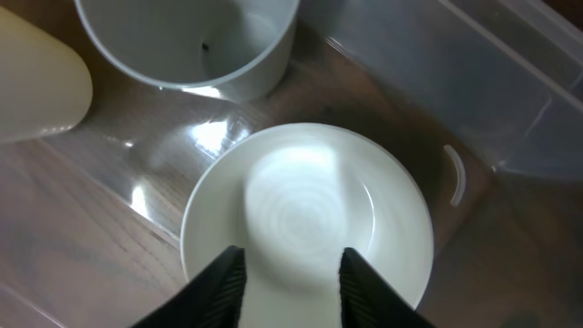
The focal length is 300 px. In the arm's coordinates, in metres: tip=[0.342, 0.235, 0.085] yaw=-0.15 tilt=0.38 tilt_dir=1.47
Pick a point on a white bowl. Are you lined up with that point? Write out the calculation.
White bowl: pixel (306, 194)
Where the gripper would land: (292, 210)
Error right in the image ≈ 0.010 m
Error up in the image ≈ 0.011 m
Image right, in the arm's axes = (cos(yaw), sin(yaw)) = (cos(-0.15), sin(-0.15)) = (0.989, -0.149)
Image up, in the arm's axes = (-sin(yaw), cos(yaw)) = (0.149, 0.989)
Move = error right × image right + error up × image up = 0.010 × (0.989, -0.149) + 0.011 × (0.149, 0.989) = (0.012, 0.009) m
Target = tip + move = (0.342, 0.235) + (0.012, 0.009) = (0.354, 0.244) m
Length of the move = √(0.012² + 0.009²) = 0.015 m
Lined up (within 0.02 m)? 0.015 < 0.02, so yes
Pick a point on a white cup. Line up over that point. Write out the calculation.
White cup: pixel (201, 46)
Where the gripper would land: (292, 210)
Error right in the image ≈ -0.057 m
Error up in the image ≈ 0.103 m
Image right, in the arm's axes = (cos(yaw), sin(yaw)) = (cos(-0.15), sin(-0.15)) = (0.989, -0.149)
Image up, in the arm's axes = (-sin(yaw), cos(yaw)) = (0.149, 0.989)
Move = error right × image right + error up × image up = -0.057 × (0.989, -0.149) + 0.103 × (0.149, 0.989) = (-0.041, 0.110) m
Target = tip + move = (0.342, 0.235) + (-0.041, 0.110) = (0.301, 0.345) m
Length of the move = √((-0.041)² + 0.110²) = 0.117 m
Already lined up (within 0.02 m)? 0.117 ≥ 0.02, so no
